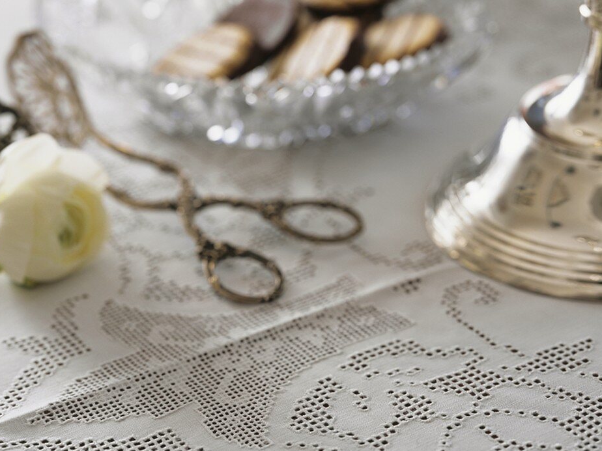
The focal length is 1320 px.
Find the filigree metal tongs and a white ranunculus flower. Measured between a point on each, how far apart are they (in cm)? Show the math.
Filigree metal tongs: pixel (74, 129), depth ≈ 51.0 cm
White ranunculus flower: pixel (42, 209), depth ≈ 41.8 cm
Difference across the image ≈ 3.7 cm
Depth difference = 51.0 − 41.8 = 9.2 cm
Straight-line distance = √(difference across the image² + depth difference²) = √(3.7² + 9.2²) = 9.9 cm
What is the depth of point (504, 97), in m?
0.560
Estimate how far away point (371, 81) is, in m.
0.485
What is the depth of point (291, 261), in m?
0.460
